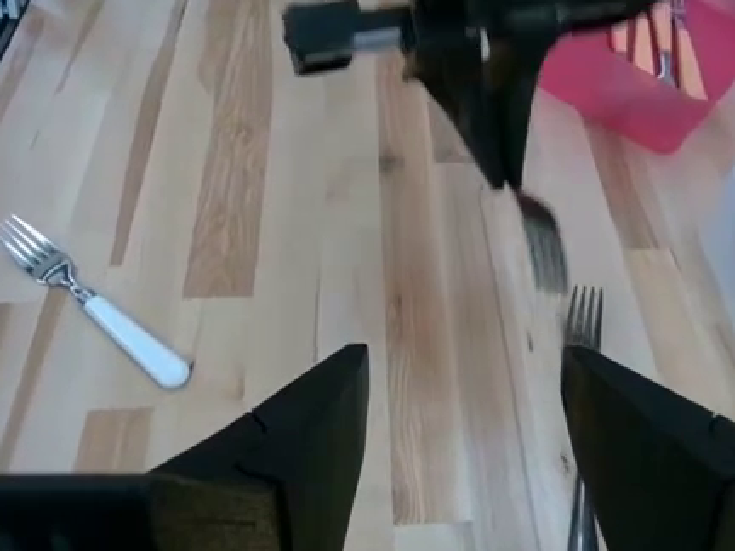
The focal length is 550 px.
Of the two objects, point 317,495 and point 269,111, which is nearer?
point 317,495

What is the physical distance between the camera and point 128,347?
1.157 feet

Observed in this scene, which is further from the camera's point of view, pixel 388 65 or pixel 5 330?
pixel 388 65

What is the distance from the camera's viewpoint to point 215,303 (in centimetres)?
37.2

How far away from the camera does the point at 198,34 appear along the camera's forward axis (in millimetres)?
517

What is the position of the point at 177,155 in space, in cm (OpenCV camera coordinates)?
(-14.6, -9.3, 44.0)

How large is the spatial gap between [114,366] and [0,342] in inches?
2.97

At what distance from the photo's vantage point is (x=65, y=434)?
32.9 cm

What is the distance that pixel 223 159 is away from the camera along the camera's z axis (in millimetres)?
438

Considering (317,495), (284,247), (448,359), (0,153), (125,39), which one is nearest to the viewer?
(317,495)

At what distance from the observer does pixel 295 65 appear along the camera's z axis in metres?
0.24

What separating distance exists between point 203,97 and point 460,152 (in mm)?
221

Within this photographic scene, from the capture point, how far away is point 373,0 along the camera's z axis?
54.4cm

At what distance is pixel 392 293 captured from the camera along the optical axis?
0.37 m

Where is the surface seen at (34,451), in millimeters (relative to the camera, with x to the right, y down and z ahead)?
(-187, 100, 325)

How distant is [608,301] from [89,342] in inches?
13.44

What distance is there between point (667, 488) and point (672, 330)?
1.096 ft

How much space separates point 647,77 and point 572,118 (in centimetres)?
7.3

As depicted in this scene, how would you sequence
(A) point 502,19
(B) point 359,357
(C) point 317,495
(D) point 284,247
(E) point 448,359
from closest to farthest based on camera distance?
(C) point 317,495 → (B) point 359,357 → (A) point 502,19 → (E) point 448,359 → (D) point 284,247

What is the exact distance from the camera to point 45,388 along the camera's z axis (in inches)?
13.56

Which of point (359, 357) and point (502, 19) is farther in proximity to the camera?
point (502, 19)

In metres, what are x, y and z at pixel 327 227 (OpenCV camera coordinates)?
(-0.028, -0.035, 0.403)

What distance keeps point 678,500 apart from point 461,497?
0.856ft
